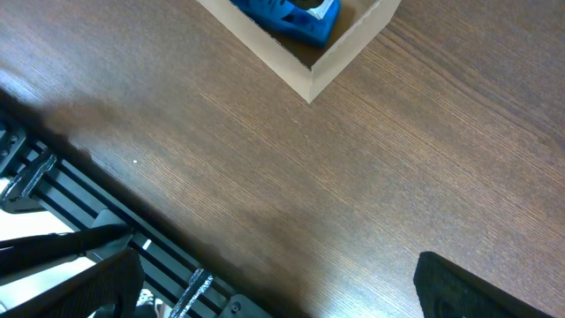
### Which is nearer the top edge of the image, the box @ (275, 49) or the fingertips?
the box @ (275, 49)

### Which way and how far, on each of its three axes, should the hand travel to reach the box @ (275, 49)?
left by 0.2 in / up by 2.1 in / forward by 8.1 in

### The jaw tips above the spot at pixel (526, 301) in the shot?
yes

